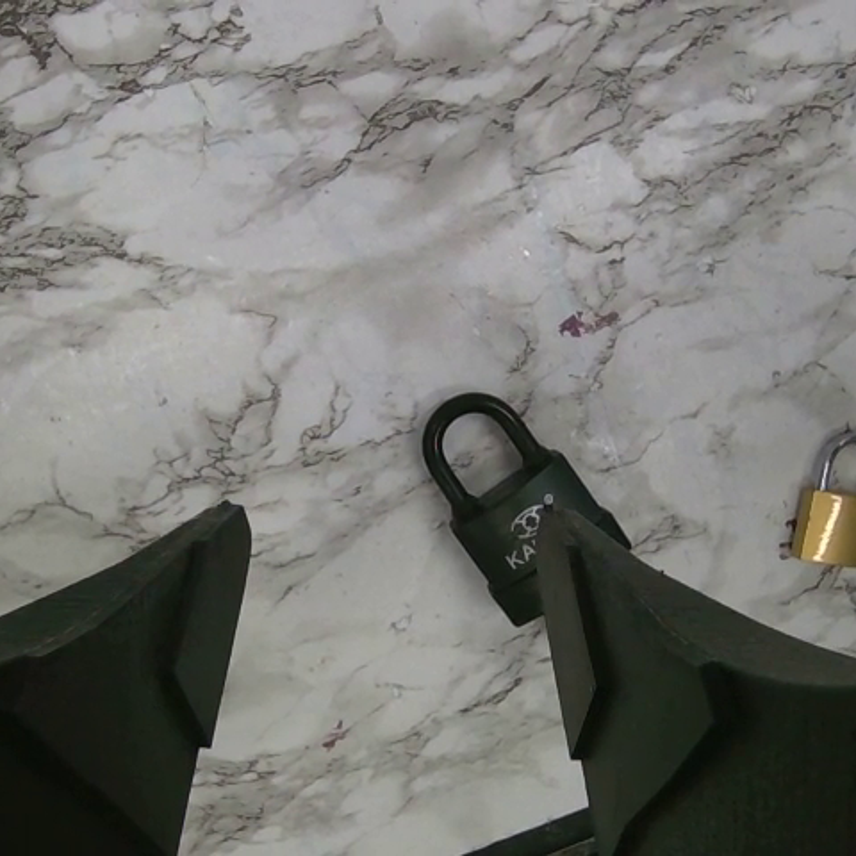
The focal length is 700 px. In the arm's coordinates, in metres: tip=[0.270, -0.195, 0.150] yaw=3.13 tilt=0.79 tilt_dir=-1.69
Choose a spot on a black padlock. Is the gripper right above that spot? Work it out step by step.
Black padlock: pixel (510, 514)
Spot straight below the gripper: (372, 452)
Offset right in the image ≈ 0.050 m
Offset up in the image ≈ -0.021 m
Image right, in the arm's axes = (cos(yaw), sin(yaw)) = (cos(3.13), sin(3.13)) = (-1.000, 0.012)
Image up, in the arm's axes = (-sin(yaw), cos(yaw)) = (-0.012, -1.000)
Move = offset right × image right + offset up × image up = 0.050 × (-1.000, 0.012) + (-0.021) × (-0.012, -1.000) = (-0.050, 0.022) m
Target = tip + move = (0.270, -0.195) + (-0.050, 0.022) = (0.220, -0.173) m
Length of the move = √((-0.050)² + 0.022²) = 0.055 m
Lined up (within 0.02 m)? 0.055 ≥ 0.02, so no
